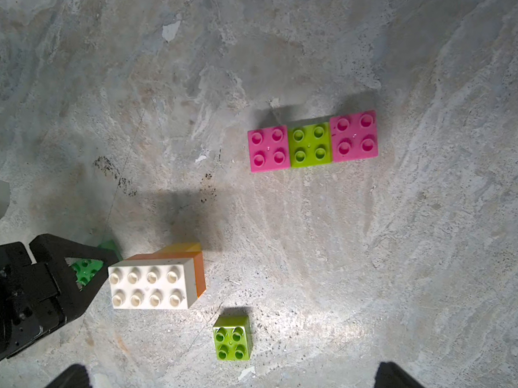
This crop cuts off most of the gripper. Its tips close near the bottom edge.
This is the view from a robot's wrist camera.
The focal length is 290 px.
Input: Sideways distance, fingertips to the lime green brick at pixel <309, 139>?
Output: 0.066m to the right.
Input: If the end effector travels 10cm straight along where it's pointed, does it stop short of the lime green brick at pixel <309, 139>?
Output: Yes.
